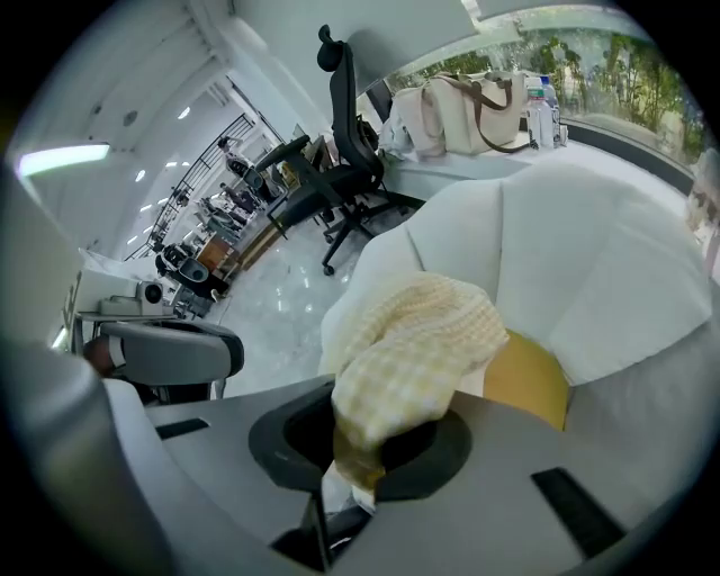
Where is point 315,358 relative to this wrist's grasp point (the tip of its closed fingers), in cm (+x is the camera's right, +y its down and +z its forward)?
(-23.7, 29.5, 72.3)

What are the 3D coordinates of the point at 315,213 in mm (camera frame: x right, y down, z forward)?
(-231, -385, 772)

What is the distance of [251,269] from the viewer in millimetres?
2262

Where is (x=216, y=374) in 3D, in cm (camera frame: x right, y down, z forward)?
(-8.2, 4.6, 7.2)

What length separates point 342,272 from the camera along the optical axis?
109.0 centimetres

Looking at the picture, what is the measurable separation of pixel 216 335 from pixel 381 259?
407 mm

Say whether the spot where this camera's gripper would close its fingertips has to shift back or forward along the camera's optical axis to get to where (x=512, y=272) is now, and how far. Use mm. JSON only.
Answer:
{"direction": "forward", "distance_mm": 186}

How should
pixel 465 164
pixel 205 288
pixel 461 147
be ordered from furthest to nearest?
pixel 205 288
pixel 465 164
pixel 461 147

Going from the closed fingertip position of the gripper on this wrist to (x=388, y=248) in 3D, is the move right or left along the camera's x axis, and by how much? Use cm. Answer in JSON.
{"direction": "right", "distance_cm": 7.8}

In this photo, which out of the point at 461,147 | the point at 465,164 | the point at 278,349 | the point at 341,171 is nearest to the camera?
the point at 461,147

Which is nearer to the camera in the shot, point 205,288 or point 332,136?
point 332,136

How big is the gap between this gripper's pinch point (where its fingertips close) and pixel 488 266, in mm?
380

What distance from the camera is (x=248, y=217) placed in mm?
3815

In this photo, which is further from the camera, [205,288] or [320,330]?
[205,288]

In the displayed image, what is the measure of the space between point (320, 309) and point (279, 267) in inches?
39.86

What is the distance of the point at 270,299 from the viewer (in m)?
1.418

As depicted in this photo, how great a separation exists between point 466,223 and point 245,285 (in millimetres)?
2487

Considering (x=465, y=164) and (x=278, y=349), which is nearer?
(x=465, y=164)

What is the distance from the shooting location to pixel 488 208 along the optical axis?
0.306 metres

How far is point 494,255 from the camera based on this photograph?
0.317m

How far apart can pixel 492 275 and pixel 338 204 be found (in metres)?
0.681

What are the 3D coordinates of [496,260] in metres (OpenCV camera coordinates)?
(0.298, -0.069, 0.316)

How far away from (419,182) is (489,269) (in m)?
0.703

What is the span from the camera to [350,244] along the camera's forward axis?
1225 mm

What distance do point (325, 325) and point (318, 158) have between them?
1.251 m

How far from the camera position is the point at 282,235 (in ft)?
7.253

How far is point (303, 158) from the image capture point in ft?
1.799
